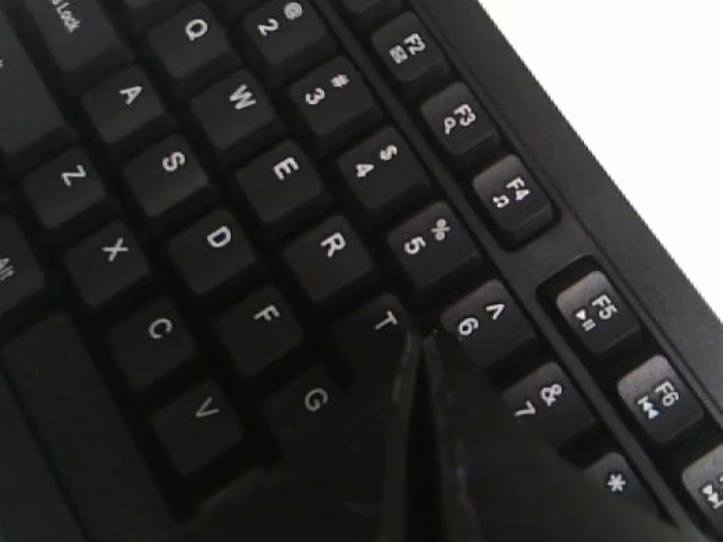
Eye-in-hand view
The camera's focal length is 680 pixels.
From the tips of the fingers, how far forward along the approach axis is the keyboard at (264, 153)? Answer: approximately 3.9 cm
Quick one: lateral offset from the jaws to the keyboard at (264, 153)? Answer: left: 3.2 cm
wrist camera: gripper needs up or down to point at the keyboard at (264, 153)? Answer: up
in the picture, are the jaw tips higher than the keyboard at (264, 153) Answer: no
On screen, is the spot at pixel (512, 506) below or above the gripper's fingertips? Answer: below
